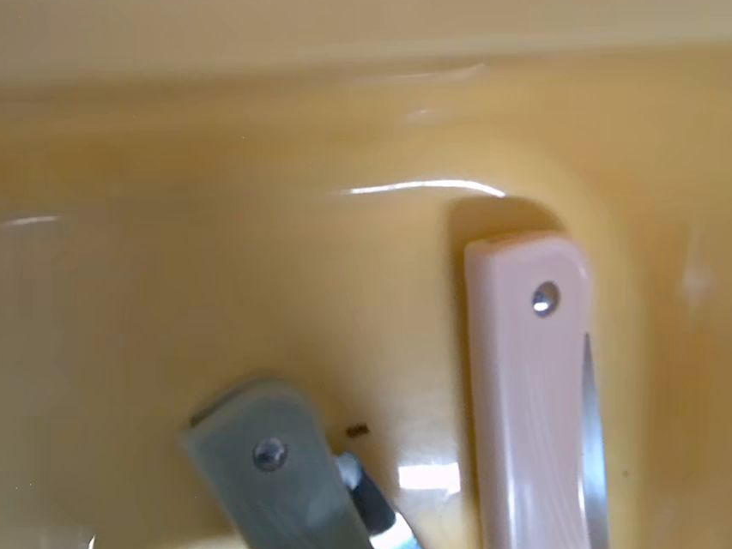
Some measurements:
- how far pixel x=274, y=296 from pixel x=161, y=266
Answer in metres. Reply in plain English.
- ~0.019 m
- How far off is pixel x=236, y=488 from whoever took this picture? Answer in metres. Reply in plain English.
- Estimated at 0.095 m.
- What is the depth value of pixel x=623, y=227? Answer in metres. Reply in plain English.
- About 0.096 m from the camera.
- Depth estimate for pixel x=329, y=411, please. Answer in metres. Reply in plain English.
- That's 0.101 m.
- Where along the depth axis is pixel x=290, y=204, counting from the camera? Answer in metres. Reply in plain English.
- Pixel x=290, y=204 sits about 0.093 m away.
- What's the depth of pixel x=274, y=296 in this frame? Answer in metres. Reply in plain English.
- Close to 0.095 m.
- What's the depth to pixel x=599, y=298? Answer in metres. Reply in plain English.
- It's 0.104 m away.
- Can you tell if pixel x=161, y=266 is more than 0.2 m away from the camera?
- No.
